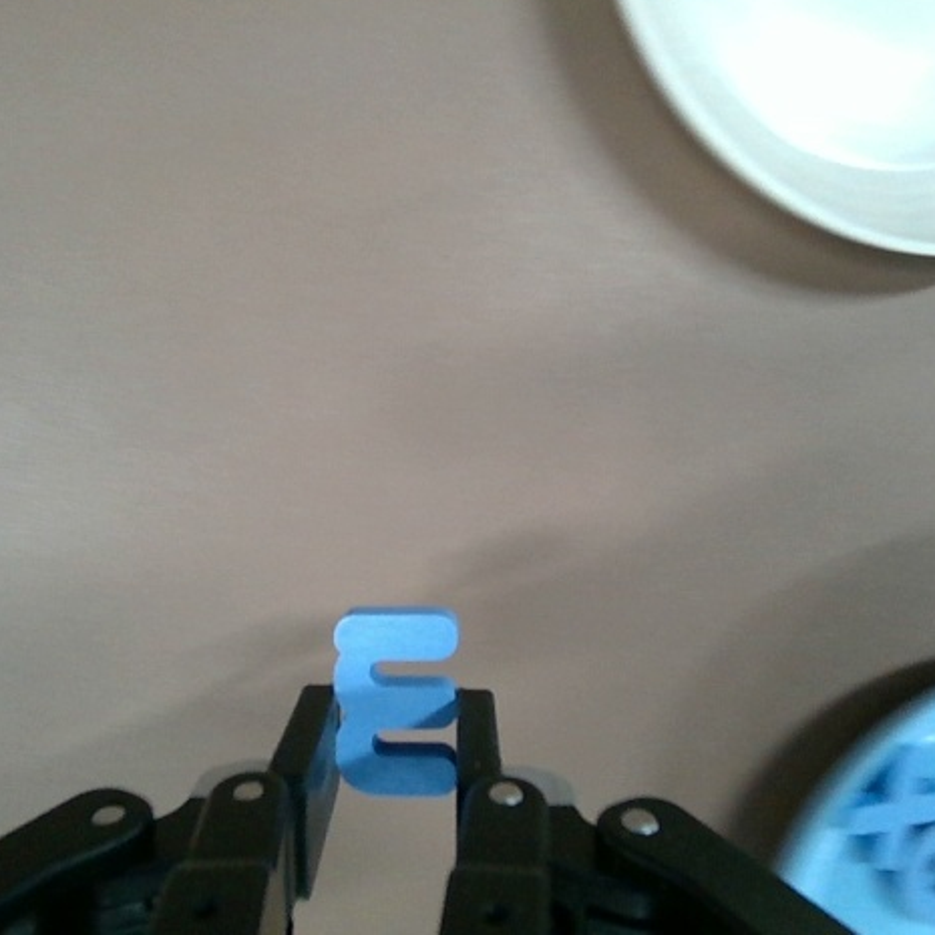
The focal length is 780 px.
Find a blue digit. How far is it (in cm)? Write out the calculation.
Location: (372, 634)
Edge pixels: (396, 608), (396, 793)
Size in the image = 793 − 608 = 185 px
True size ≈ 3.6 cm
Depth = focal length × true size ÷ size in the image = 780 × 3.6 ÷ 185 = 15.2 cm
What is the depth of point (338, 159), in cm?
21.1
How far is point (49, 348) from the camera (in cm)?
20.4
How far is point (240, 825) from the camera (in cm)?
10.8
